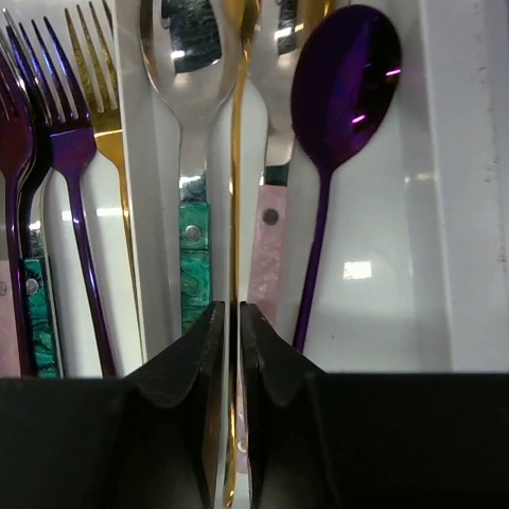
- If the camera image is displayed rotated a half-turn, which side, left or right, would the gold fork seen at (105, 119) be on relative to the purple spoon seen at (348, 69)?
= right
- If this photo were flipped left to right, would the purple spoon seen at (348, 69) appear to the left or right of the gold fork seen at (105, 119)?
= left
